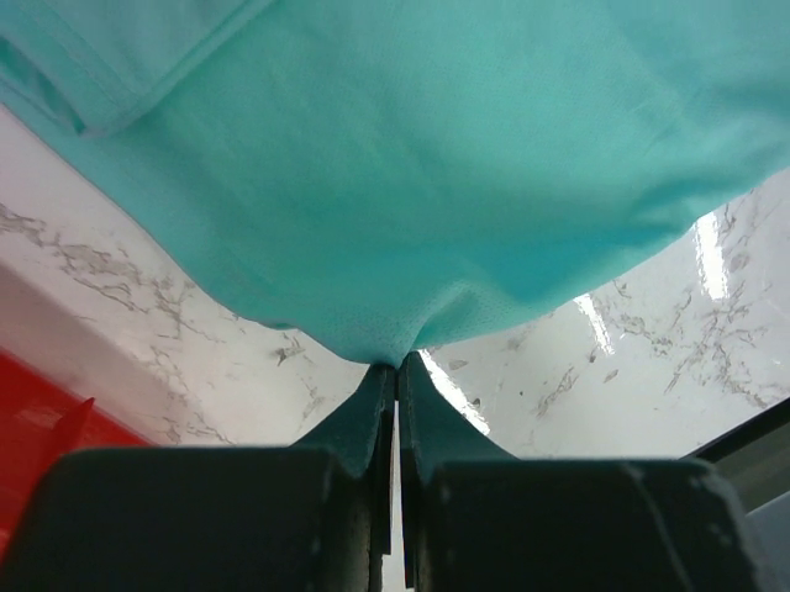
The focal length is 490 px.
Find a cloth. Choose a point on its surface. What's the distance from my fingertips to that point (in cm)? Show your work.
Where the fingertips would meet: at (396, 358), depth ≈ 14.9 cm
Cloth: at (388, 178), depth ≈ 18.3 cm
Forward = object depth − fingertip depth = 18.3 − 14.9 = 3.4 cm
Right of the fingertips ≈ -0.4 cm
Down from the fingertips ≈ -6.4 cm
Distance = √(forward² + right² + down²) = √(3.4² + (-0.4)² + (-6.4)²) = 7.3 cm
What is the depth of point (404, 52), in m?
0.163
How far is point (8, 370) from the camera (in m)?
0.180
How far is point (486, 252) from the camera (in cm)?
20.2
